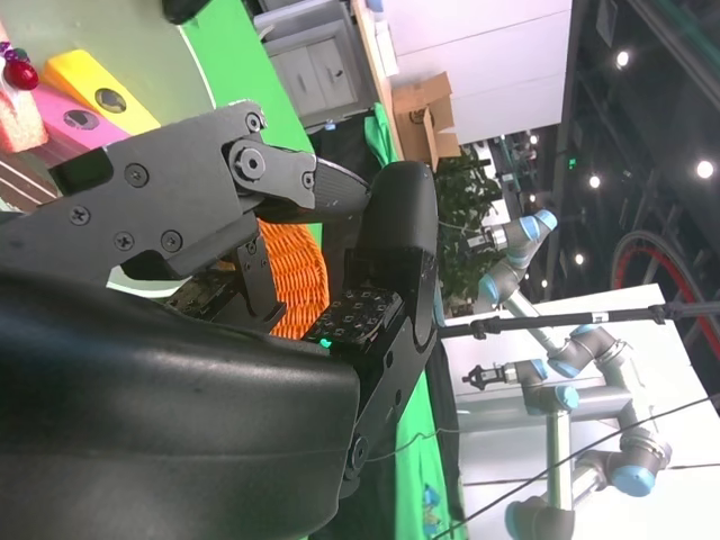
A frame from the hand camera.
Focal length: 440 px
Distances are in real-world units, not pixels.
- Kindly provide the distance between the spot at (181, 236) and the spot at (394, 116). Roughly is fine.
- around 238 centimetres
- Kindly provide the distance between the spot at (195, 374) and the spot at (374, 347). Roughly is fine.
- around 6 centimetres
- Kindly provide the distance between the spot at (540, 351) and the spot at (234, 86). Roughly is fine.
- around 148 centimetres
